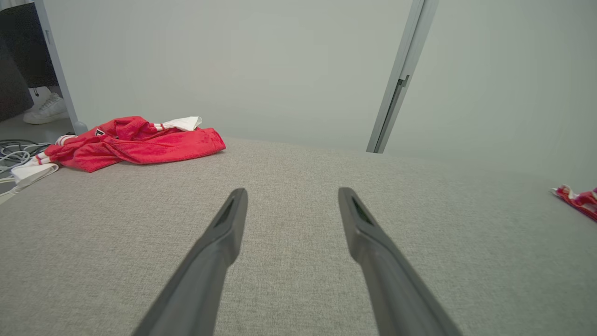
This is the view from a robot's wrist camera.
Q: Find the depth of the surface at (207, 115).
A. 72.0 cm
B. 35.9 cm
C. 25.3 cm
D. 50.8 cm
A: A
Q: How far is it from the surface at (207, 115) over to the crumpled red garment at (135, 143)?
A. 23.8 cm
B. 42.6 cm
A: B
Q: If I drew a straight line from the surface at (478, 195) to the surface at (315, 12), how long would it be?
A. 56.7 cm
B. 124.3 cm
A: A
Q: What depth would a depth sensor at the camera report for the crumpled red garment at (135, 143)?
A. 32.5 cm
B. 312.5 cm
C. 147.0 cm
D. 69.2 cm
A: A
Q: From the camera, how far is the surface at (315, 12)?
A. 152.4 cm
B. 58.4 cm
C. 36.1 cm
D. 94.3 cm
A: B
